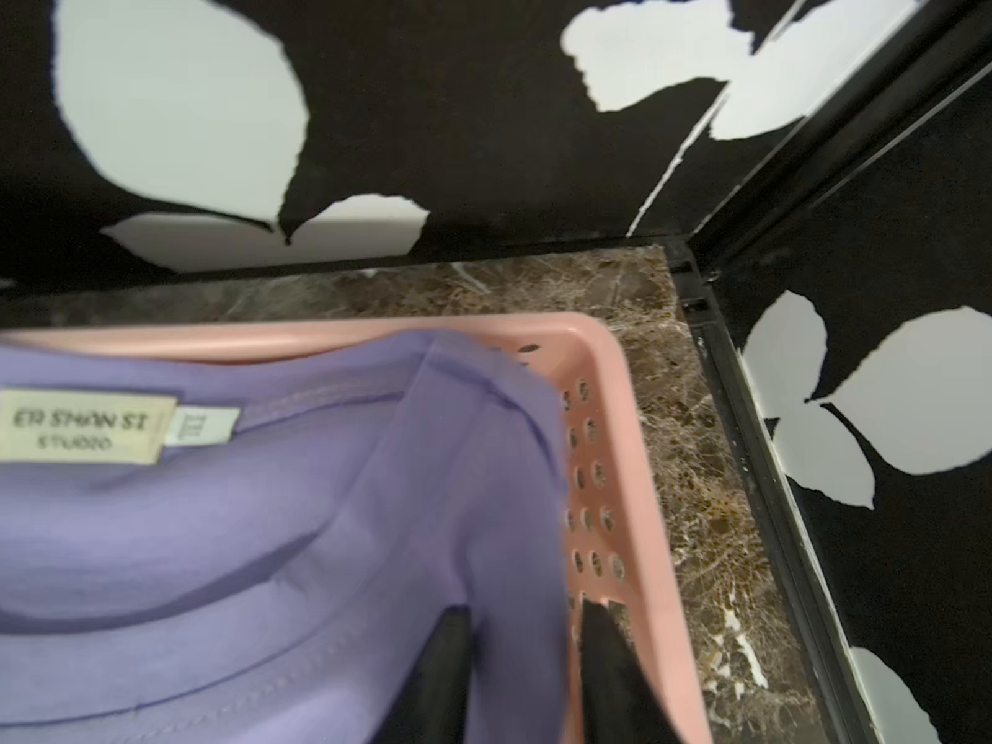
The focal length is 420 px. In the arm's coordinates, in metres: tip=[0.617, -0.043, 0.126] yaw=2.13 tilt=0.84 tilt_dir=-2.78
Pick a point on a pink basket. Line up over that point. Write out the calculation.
Pink basket: pixel (619, 566)
Going straight down, the gripper lands at: (471, 584)
Error right in the image ≈ 0.044 m
Error up in the image ≈ 0.009 m
Image right, in the arm's axes = (cos(yaw), sin(yaw)) = (cos(2.13), sin(2.13)) = (-0.531, 0.848)
Image up, in the arm's axes = (-sin(yaw), cos(yaw)) = (-0.848, -0.531)
Move = error right × image right + error up × image up = 0.044 × (-0.531, 0.848) + 0.009 × (-0.848, -0.531) = (-0.031, 0.033) m
New position = tip + move = (0.617, -0.043) + (-0.031, 0.033) = (0.586, -0.010) m
Distance to move = √((-0.031)² + 0.033²) = 0.045 m
Lined up to begin with (within 0.02 m)? 0.045 ≥ 0.02, so no
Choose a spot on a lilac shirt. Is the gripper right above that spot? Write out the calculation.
Lilac shirt: pixel (197, 582)
Going straight down, the gripper lands at: (471, 584)
Error right in the image ≈ -0.084 m
Error up in the image ≈ 0.005 m
Image right, in the arm's axes = (cos(yaw), sin(yaw)) = (cos(2.13), sin(2.13)) = (-0.531, 0.848)
Image up, in the arm's axes = (-sin(yaw), cos(yaw)) = (-0.848, -0.531)
Move = error right × image right + error up × image up = -0.084 × (-0.531, 0.848) + 0.005 × (-0.848, -0.531) = (0.040, -0.074) m
New position = tip + move = (0.617, -0.043) + (0.040, -0.074) = (0.657, -0.117) m
Distance to move = √(0.040² + (-0.074)²) = 0.084 m
Lined up (within 0.02 m)? 0.084 ≥ 0.02, so no
